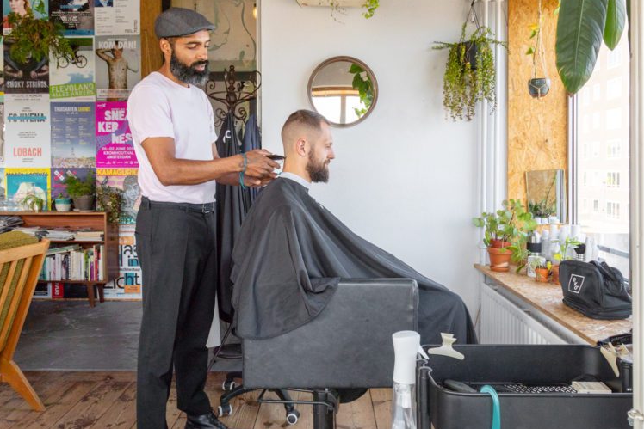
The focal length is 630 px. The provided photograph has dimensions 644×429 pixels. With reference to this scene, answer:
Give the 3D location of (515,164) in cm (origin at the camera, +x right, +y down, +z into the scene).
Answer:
(96, -25, 319)

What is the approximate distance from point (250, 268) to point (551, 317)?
102 cm

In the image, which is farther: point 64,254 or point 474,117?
point 64,254

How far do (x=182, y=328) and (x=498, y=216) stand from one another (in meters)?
1.61

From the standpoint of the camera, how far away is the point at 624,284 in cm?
216

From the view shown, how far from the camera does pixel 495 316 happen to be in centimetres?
296

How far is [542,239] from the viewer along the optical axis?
2.89m

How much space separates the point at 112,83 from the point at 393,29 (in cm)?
297

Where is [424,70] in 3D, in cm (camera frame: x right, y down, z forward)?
(52, -74, 320)

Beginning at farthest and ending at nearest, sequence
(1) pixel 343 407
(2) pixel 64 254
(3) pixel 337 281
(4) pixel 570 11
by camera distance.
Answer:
(2) pixel 64 254
(1) pixel 343 407
(3) pixel 337 281
(4) pixel 570 11

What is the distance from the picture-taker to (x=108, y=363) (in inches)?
140

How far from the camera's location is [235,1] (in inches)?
232

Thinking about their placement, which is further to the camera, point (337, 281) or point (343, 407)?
point (343, 407)

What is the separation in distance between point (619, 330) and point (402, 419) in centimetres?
106

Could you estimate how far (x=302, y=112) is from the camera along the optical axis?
2352mm

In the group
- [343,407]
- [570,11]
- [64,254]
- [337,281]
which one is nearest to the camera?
[570,11]

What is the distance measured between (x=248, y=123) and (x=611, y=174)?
1653mm

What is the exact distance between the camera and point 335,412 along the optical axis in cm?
218

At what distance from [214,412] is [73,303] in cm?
302

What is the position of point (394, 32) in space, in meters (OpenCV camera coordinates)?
(0.37, -0.93, 3.19)

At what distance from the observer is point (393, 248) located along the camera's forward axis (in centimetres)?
326

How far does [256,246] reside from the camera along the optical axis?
6.93 feet

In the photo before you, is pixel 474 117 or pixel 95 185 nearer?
pixel 474 117
